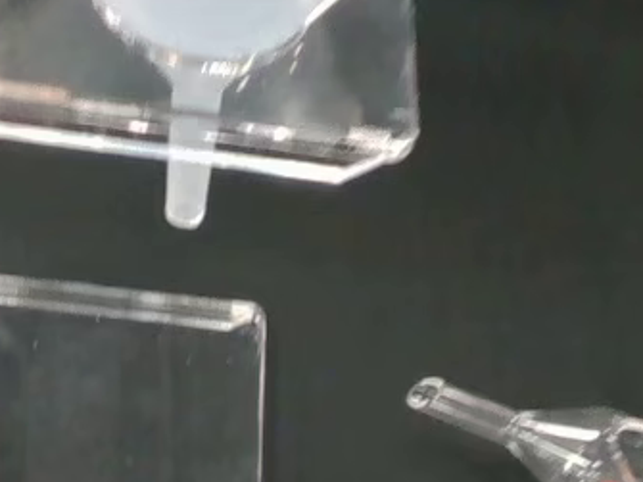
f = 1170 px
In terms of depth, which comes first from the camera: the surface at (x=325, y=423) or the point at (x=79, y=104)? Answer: The point at (x=79, y=104)
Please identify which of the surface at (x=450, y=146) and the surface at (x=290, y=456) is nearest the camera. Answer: The surface at (x=290, y=456)
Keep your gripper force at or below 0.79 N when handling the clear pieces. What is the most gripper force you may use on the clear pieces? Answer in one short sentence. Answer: I may use at most 0.79 N of gripper force.
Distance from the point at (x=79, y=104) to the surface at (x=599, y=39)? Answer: 37.6 cm
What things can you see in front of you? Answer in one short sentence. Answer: I see two clear, straight-edged pieces, a whitish round item with a tab, and a clear item with a narrow stem that widens.
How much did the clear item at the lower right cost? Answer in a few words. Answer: Can't tell from the photo.
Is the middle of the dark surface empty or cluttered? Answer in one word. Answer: Empty
